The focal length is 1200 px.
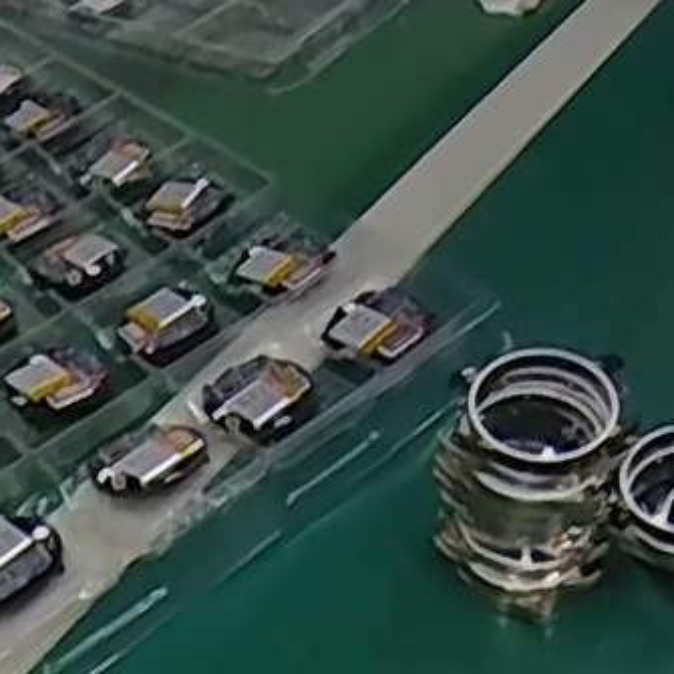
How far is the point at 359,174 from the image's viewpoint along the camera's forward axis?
31.17 inches

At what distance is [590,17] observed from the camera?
2.256 feet

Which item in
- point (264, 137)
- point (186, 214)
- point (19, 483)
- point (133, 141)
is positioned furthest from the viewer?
point (264, 137)

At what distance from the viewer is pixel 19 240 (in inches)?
23.05

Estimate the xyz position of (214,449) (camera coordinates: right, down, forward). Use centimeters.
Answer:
(-4.5, 4.1, 44.8)

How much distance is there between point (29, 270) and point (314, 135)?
0.288 m

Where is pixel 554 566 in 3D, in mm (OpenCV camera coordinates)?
(70, 73, 392)

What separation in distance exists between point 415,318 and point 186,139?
18.7 centimetres

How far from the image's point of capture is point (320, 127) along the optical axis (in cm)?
78.8

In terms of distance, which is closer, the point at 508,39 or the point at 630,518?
the point at 630,518

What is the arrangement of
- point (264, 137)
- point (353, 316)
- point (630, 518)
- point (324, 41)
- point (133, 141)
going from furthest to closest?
point (264, 137), point (324, 41), point (133, 141), point (353, 316), point (630, 518)

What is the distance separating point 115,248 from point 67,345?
0.069m

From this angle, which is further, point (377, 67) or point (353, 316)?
point (377, 67)

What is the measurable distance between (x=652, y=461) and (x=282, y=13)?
16.43 inches

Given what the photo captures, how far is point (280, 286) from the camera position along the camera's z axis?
0.524m

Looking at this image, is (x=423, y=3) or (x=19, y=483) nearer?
(x=19, y=483)

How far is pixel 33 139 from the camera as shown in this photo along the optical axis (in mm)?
650

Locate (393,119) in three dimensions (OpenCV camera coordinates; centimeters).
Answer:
(3.7, -14.3, 77.9)

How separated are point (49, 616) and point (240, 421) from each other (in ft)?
0.325

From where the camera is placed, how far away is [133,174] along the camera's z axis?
0.616m

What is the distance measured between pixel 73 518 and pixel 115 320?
0.114 m

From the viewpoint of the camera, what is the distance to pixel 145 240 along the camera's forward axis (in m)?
0.569

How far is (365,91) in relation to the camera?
0.775 metres
